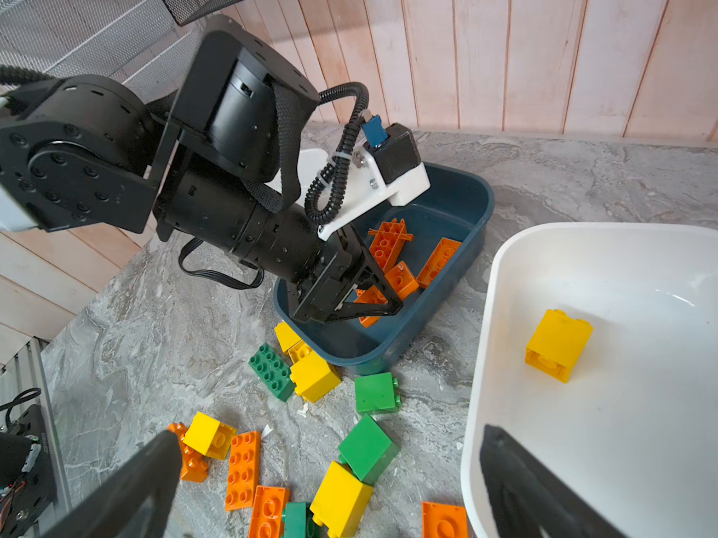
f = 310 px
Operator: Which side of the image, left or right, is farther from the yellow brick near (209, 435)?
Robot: Right.
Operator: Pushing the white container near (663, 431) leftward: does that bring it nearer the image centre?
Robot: Yes.
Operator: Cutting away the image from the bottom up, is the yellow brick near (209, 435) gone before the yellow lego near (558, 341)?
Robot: Yes.
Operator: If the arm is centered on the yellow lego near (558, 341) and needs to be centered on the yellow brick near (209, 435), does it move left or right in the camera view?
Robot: Left.
